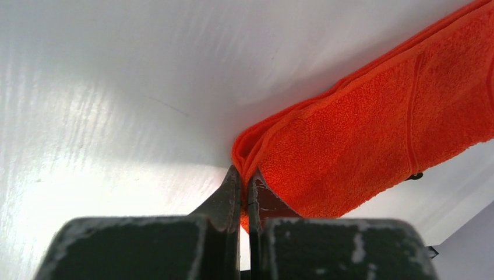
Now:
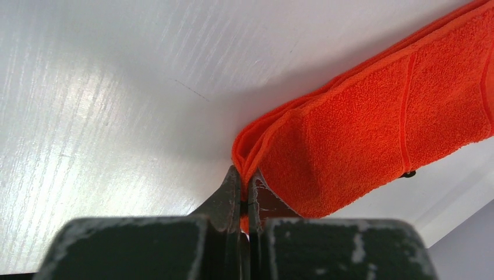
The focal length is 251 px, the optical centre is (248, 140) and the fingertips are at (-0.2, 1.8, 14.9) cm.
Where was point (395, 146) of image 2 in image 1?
[401, 148]
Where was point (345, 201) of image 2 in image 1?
[352, 205]
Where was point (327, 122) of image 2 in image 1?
[332, 125]
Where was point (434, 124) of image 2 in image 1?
[441, 125]
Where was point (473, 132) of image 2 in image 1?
[481, 131]
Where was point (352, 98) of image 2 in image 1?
[358, 101]
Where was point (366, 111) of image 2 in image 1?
[372, 113]
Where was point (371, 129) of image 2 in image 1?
[378, 131]
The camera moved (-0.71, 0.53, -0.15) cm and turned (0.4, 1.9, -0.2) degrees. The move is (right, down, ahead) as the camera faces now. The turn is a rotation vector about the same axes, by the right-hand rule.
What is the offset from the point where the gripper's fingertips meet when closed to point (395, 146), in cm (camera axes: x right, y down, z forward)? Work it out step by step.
In image 1: (401, 148)
Lens distortion: small
Corrected for the turn = (401, 148) rotated by (-0.4, -1.9, 0.2) degrees = (390, 150)
Shift in x = 390 - 395 = -5 px, too small to triangulate
Estimated depth ≈ 19.0 cm
Right of the camera = (x - centre x) * depth / focal length = (395 - 248) * 19.0 / 251 = 11.1 cm
Down from the camera = (y - centre y) * depth / focal length = (146 - 140) * 19.0 / 251 = 0.5 cm
Offset = (right, down, depth) - fingertips = (11.1, 0.5, 19.0) - (-0.2, 1.8, 14.9) = (11.3, -1.3, 4.1) cm
Between the fingers? no
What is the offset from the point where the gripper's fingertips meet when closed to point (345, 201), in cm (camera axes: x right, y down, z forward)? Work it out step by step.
In image 1: (352, 205)
Lens distortion: small
Corrected for the turn = (352, 205) rotated by (-0.4, -1.9, 0.2) degrees = (342, 206)
Shift in y = 206 - 201 = 5 px, too small to triangulate
Estimated depth ≈ 20.8 cm
Right of the camera = (x - centre x) * depth / focal length = (345 - 248) * 20.8 / 251 = 8.0 cm
Down from the camera = (y - centre y) * depth / focal length = (201 - 140) * 20.8 / 251 = 5.1 cm
Offset = (right, down, depth) - fingertips = (8.0, 5.1, 20.8) - (-0.2, 1.8, 14.9) = (8.2, 3.3, 5.9) cm
Between the fingers? no
